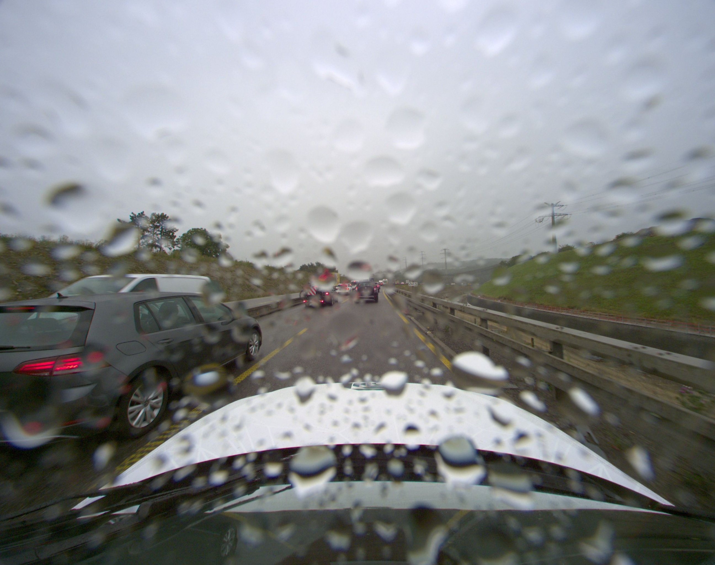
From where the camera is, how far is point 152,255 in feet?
111

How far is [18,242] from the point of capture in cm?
2088

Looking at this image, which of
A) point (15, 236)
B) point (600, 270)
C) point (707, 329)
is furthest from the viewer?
point (600, 270)

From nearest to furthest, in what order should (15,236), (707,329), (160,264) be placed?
(15,236)
(160,264)
(707,329)

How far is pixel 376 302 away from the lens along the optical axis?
1910 cm

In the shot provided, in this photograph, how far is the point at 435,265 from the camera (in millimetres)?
15737

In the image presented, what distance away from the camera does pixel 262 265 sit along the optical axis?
63708 millimetres

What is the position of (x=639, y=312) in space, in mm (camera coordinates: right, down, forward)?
(48967, 5553, 47225)

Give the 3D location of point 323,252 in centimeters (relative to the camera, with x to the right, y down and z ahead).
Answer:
(-236, -172, 1619)

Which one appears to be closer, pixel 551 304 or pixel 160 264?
pixel 160 264

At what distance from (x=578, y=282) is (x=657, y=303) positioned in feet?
104

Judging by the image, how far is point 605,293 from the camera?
60.6m

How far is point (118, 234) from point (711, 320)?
317 ft

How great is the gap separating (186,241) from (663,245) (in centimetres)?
12716

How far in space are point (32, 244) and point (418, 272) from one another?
30519 millimetres

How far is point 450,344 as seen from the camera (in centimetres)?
600

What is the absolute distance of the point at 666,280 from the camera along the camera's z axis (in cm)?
5036

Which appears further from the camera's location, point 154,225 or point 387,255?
point 154,225

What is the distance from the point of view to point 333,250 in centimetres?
1617

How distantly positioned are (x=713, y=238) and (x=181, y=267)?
97.9 m

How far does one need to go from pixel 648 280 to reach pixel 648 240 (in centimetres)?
3003

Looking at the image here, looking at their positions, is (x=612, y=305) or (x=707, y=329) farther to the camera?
(x=612, y=305)

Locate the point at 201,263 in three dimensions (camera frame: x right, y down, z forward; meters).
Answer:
(-25.32, -2.76, 42.03)
